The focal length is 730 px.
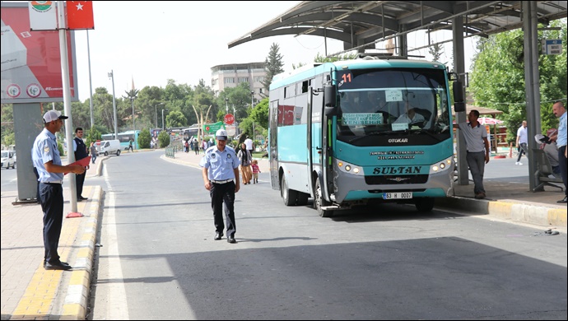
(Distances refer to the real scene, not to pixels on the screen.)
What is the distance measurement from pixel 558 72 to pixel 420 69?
1111 cm

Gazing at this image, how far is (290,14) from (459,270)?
31.0 feet

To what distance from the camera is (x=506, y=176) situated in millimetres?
25203

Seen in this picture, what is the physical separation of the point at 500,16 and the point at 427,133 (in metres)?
6.99

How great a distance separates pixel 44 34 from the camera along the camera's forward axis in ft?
63.2

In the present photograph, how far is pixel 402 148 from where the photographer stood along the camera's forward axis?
1406cm

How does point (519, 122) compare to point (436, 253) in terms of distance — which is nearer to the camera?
point (436, 253)

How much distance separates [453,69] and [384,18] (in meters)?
2.64

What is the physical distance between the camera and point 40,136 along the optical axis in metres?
9.06

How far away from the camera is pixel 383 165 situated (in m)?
14.0

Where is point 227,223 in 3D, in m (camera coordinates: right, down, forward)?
(-0.92, 1.03, 11.86)

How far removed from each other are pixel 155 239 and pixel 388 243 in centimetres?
432

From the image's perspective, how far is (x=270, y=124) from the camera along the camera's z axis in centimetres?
2069

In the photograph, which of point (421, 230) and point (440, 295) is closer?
point (440, 295)

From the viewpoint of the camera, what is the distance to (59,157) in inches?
357

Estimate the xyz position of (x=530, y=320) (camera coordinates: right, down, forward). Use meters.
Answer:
(1.97, 1.28, 5.80)

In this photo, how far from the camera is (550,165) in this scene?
14.9 meters

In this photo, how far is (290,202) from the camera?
1822 cm

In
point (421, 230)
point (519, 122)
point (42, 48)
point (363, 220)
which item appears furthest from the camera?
point (519, 122)

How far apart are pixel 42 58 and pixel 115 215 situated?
484 cm

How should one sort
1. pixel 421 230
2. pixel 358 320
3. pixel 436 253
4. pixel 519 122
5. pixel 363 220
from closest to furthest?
pixel 358 320 → pixel 436 253 → pixel 421 230 → pixel 363 220 → pixel 519 122

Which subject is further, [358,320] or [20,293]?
[20,293]

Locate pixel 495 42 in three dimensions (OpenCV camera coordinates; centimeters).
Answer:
(1948, -1090, 6700)
